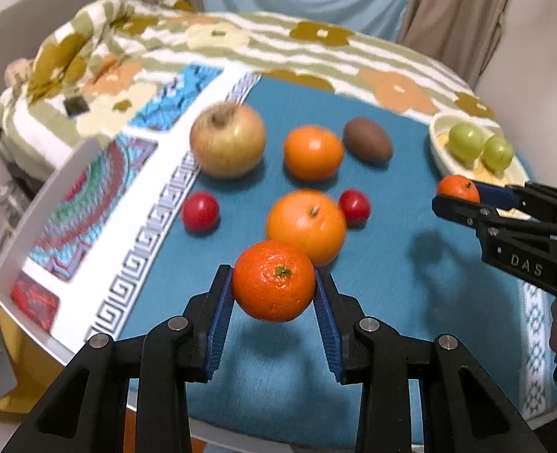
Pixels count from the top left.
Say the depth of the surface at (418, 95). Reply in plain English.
I'd say 76.0 centimetres.

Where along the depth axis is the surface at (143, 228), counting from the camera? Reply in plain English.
Depth: 22.0 centimetres.

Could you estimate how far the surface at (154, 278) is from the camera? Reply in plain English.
It's 19.8 centimetres away.

